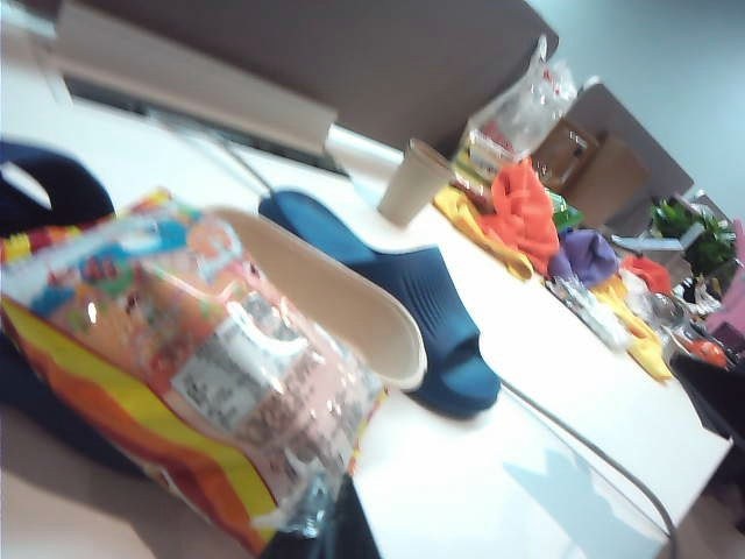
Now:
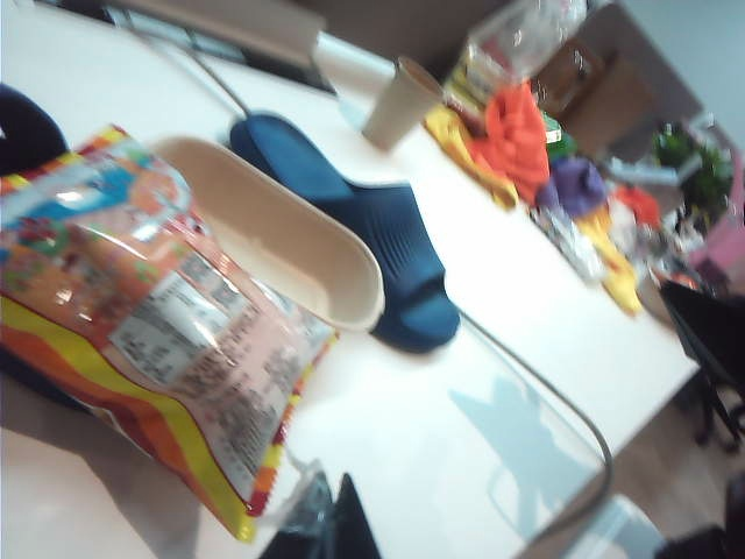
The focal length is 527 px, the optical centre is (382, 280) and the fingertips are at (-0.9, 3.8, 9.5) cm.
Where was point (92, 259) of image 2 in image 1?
[155, 298]
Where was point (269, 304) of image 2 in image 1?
[327, 347]
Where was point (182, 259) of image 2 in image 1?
[243, 299]
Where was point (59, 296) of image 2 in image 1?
[122, 338]
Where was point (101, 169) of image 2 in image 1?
[157, 219]
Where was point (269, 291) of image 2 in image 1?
[325, 335]
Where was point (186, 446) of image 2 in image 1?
[249, 502]
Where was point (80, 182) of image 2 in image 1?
[138, 229]
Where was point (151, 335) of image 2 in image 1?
[216, 377]
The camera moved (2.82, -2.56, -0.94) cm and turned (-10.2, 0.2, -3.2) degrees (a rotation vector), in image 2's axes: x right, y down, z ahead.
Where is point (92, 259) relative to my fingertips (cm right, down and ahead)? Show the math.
Match in image 1: (155, 298)
Lens distortion: small
Without the rotation = (155, 298) rotated by (10.2, -0.2, 3.2) degrees = (152, 191)
Parallax in y = 191 - 259 = -68 px
Pixels from centre = 191 - 280 = -89 px
Depth = (focal length * move down - pixels from centre * move ahead) / parallax = (527 * (-2.56) - (-89) * (-0.94)) / (-68) = (-1349.12 - 83.66) / (-68) = -1432.78 / (-68) = 21.1 cm
Right of the camera = (x - centre x) * depth / focal length = (92 - 382) * 21.1 / 527 = -11.6 cm
Down from the camera = (y - centre y) * depth / focal length = (259 - 280) * 21.1 / 527 = -0.8 cm
From the fingertips = (right, down, depth) - fingertips = (-11.6, -0.8, 21.1) - (-0.9, 3.8, 9.5) = (-10.7, -4.6, 11.6) cm
Is that point where the fingertips would close? no
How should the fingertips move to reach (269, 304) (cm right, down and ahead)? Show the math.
Match in image 1: (327, 347)
Lens distortion: small
Without the rotation = (327, 347) rotated by (10.2, -0.2, 3.2) degrees = (324, 250)
Parallax in x = 324 - 269 = 55 px
Pixels from centre = 324 - 382 = -58 px
Depth = (focal length * move right - pixels from centre * move ahead) / parallax = (527 * 2.82 - (-58) * (-0.94)) / 55 = (1486.14 - 54.52) / 55 = 1431.62 / 55 = 26.0 cm
Right of the camera = (x - centre x) * depth / focal length = (269 - 382) * 26.0 / 527 = -5.6 cm
Down from the camera = (y - centre y) * depth / focal length = (304 - 280) * 26.0 / 527 = 1.2 cm
From the fingertips = (right, down, depth) - fingertips = (-5.6, 1.2, 26.0) - (-0.9, 3.8, 9.5) = (-4.7, -2.6, 16.5) cm
Is that point where the fingertips would close? no
